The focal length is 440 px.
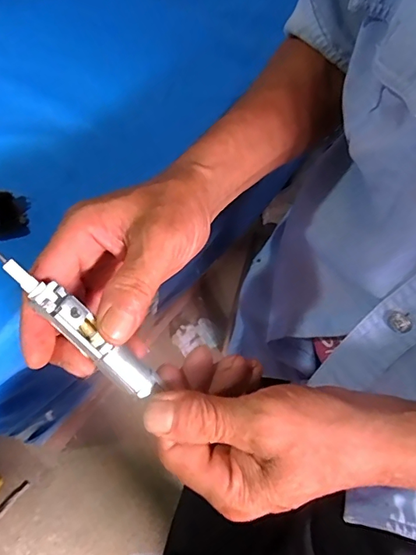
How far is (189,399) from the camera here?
9.76 inches

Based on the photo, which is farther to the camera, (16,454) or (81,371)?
(16,454)

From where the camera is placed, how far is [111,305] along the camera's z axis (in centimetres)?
24.2

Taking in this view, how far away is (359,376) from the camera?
1.070 feet

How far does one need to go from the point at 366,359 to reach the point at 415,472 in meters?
0.092

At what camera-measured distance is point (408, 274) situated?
0.299 metres

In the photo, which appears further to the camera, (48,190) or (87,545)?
(87,545)

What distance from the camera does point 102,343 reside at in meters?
0.240

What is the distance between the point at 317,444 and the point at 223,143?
0.194 m

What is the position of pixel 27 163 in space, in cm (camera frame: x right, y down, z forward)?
(-16.7, -10.5, 39.0)

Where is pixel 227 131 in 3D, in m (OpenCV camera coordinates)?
(0.013, -0.103, 0.307)

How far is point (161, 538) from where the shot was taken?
2.696ft

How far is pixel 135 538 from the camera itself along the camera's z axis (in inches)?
32.29

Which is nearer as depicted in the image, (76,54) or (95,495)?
(76,54)

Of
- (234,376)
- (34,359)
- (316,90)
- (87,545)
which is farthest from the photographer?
(87,545)

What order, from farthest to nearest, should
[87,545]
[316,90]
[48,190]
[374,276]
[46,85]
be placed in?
[87,545] > [46,85] > [48,190] > [316,90] > [374,276]

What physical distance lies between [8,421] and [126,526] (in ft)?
1.226

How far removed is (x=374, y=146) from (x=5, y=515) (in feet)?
2.925

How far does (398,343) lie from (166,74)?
0.335 meters

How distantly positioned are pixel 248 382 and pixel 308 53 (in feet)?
0.822

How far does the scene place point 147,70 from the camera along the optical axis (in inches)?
17.76

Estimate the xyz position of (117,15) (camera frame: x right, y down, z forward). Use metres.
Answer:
(-0.108, -0.313, 0.501)

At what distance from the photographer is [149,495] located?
0.862 meters
